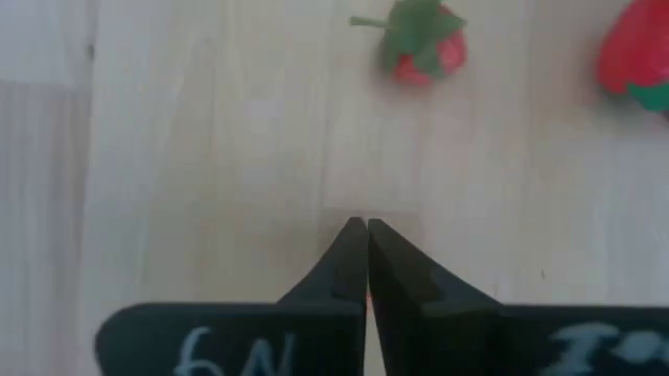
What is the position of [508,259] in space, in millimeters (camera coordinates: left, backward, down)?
(-74, -143, 31)

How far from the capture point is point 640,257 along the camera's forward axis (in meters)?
0.15

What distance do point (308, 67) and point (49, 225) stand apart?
0.360 ft

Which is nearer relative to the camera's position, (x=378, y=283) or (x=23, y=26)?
(x=378, y=283)

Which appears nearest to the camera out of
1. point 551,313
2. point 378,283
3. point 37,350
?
point 551,313

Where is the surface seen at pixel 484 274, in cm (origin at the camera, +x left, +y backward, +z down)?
(-6.3, -14.1, 3.7)

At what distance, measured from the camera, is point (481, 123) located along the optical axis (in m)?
0.14

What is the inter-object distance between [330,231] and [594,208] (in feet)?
0.39

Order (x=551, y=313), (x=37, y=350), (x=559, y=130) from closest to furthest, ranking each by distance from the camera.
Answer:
(x=551, y=313)
(x=37, y=350)
(x=559, y=130)

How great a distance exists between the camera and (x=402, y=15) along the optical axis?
0.12 m

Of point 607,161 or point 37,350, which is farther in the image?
point 607,161

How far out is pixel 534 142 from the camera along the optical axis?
145mm

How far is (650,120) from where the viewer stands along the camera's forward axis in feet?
0.50

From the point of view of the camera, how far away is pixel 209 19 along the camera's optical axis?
0.416 ft

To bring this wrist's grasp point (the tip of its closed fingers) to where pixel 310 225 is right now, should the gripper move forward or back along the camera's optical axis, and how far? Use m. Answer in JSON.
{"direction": "forward", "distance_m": 0.023}

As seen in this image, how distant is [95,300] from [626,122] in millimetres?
230

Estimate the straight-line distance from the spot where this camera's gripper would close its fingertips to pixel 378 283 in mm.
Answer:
23

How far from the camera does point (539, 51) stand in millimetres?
145

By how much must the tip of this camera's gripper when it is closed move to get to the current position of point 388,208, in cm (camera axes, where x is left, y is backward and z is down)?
(-1.2, -2.7, -1.0)

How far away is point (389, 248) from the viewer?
0.09 m

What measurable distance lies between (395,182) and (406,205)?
0.034 ft

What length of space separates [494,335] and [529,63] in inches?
5.63

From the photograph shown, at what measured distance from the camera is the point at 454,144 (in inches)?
5.51

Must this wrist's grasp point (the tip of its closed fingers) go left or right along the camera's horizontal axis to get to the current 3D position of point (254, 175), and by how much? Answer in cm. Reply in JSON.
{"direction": "left", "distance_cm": 4.0}

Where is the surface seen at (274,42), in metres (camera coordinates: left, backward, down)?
(0.022, -0.130, -0.055)

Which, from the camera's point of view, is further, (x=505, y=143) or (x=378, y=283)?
(x=505, y=143)
